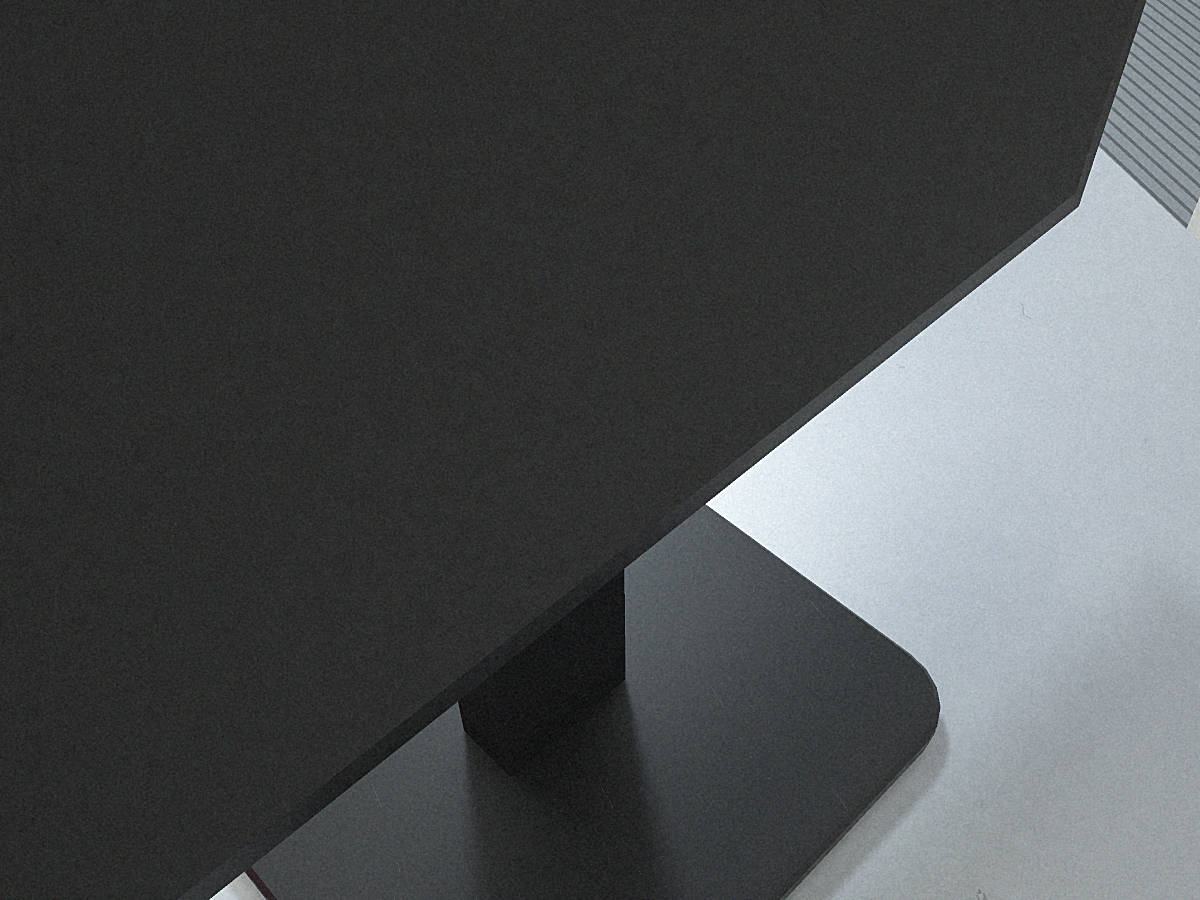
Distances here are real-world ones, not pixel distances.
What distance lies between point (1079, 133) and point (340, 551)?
32.2 centimetres

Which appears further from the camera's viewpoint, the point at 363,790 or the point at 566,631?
the point at 363,790

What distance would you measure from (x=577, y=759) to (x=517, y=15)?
26.9 cm

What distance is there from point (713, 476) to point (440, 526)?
0.116 meters

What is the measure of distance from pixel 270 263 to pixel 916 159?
0.719 feet

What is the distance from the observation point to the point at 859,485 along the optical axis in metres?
0.503

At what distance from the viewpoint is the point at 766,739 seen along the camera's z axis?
412 mm

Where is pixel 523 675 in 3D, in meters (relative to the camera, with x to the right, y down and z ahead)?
(-0.024, 0.070, 0.371)

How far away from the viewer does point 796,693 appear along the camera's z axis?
424 millimetres

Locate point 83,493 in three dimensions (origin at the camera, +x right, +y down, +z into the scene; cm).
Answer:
(-8.6, 0.7, 19.9)

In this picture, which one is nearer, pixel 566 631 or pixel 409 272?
pixel 409 272

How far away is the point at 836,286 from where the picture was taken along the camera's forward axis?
35.9 centimetres

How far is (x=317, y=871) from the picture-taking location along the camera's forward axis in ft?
1.259

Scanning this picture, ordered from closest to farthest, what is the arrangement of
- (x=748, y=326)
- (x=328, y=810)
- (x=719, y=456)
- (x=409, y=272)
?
(x=409, y=272) < (x=748, y=326) < (x=719, y=456) < (x=328, y=810)

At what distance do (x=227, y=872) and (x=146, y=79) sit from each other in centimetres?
20.2

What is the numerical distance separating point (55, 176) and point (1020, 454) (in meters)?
0.433

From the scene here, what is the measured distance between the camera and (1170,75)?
1943 mm

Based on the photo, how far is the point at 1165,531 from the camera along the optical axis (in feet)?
1.584

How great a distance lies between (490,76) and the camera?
0.215m

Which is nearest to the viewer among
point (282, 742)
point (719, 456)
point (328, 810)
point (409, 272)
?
point (409, 272)

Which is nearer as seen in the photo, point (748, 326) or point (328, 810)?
point (748, 326)

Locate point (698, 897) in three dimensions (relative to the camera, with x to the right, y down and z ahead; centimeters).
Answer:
(3.1, 14.1, 37.5)

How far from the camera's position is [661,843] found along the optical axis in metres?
0.387
